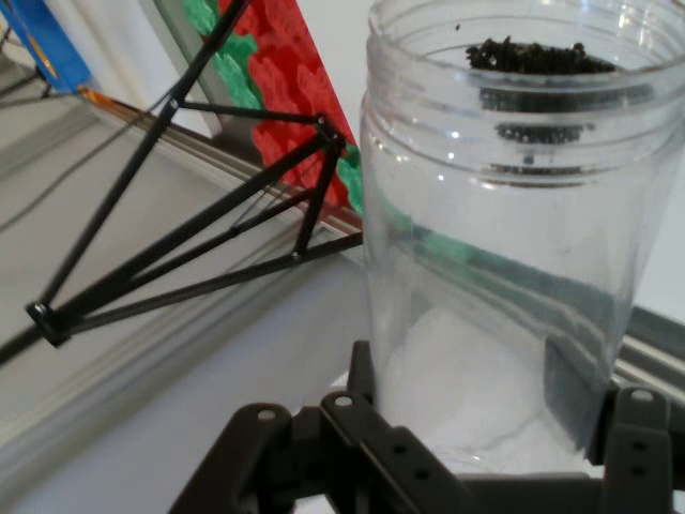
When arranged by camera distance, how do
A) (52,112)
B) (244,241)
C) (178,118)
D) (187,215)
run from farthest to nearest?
(52,112)
(187,215)
(178,118)
(244,241)

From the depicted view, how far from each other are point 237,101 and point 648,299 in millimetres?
871

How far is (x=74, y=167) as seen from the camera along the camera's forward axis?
7.501 feet

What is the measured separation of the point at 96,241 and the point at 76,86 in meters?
0.602

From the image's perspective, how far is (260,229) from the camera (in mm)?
1252

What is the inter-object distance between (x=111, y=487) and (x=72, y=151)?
1.859 meters

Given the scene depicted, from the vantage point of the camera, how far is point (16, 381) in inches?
43.74

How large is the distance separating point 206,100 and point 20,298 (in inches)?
31.59

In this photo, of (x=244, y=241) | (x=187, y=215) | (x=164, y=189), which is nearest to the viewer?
(x=244, y=241)

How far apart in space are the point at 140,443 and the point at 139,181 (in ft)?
3.811

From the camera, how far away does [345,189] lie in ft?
3.431

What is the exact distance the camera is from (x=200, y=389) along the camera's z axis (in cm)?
99.4

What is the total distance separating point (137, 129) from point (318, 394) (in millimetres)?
1572

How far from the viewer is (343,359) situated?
3.092 feet

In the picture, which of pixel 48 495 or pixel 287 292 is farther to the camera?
pixel 287 292

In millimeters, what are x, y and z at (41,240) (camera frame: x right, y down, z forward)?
(-876, -49, 1899)

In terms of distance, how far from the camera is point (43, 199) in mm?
2159

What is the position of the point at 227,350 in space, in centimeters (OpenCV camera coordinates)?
(-18.5, 15.1, 104.4)

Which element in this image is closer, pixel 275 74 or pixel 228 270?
pixel 275 74

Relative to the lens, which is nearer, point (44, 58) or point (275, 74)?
point (275, 74)

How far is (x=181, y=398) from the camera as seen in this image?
0.991 metres

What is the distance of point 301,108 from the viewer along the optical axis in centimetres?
98.5

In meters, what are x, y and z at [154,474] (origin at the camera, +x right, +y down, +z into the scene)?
(-0.257, 0.298, 0.892)
